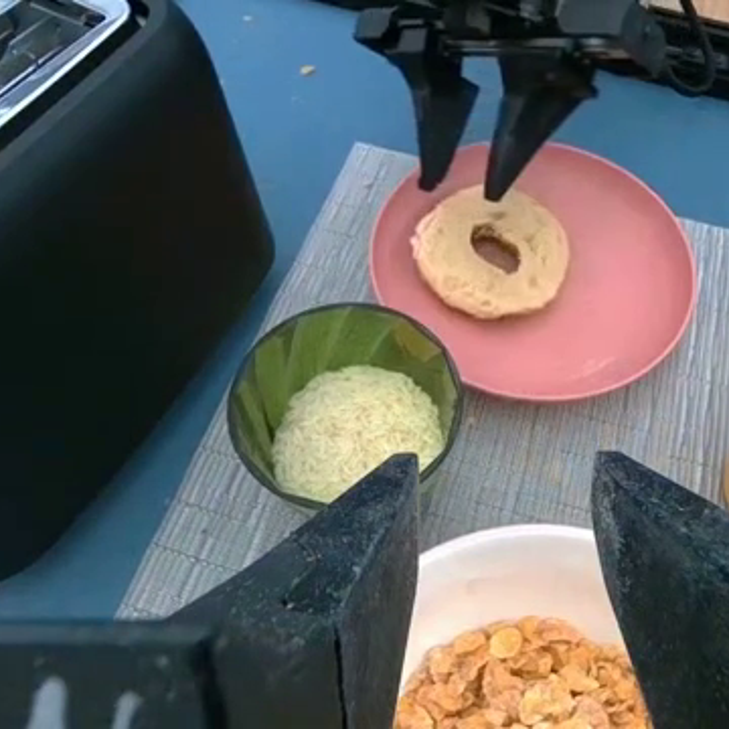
Q1. How much more must the gripper move forward for its fingers to be level with the bread at column 495, row 256? (in cm)
A1. 32.5cm

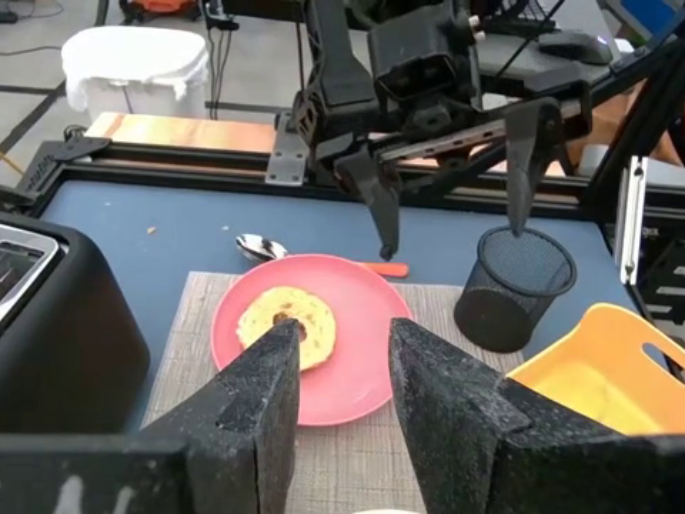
Q2. How much more must the gripper move forward for its fingers to be level with the plate at column 361, row 343? (in cm)
A2. 31.7cm

